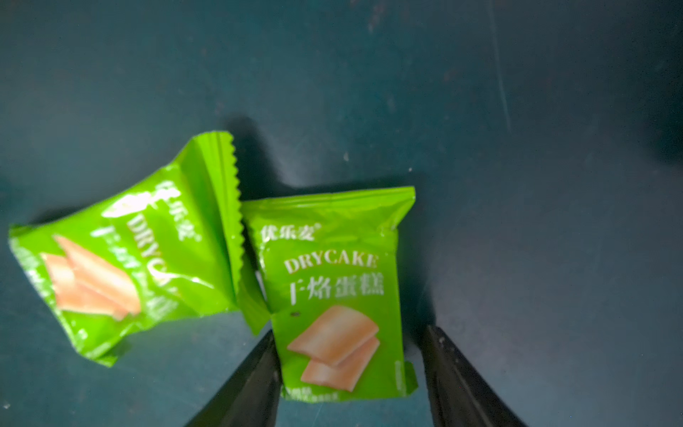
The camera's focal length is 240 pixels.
Question: What's the range from the camera to pixel x=473, y=105?
a: 7.7 cm
b: 13.1 cm
Answer: a: 7.7 cm

Question: What's the range from the camera to pixel x=268, y=378?
a: 35.4 cm
b: 21.6 cm
c: 13.2 cm
d: 8.1 cm
Answer: d: 8.1 cm

Question: What's the range from the camera to pixel x=161, y=150?
a: 5.3 cm
b: 8.0 cm
c: 3.5 cm
d: 2.3 cm
Answer: b: 8.0 cm

Question: What's the range from the camera to pixel x=66, y=70?
a: 7.4 cm
b: 12.8 cm
Answer: a: 7.4 cm

Question: What's the range from the camera to pixel x=190, y=401?
a: 10.9 cm
b: 30.9 cm
c: 18.4 cm
Answer: a: 10.9 cm

Question: What's the range from the camera to pixel x=205, y=319?
a: 9.8 cm
b: 21.3 cm
c: 46.4 cm
Answer: a: 9.8 cm

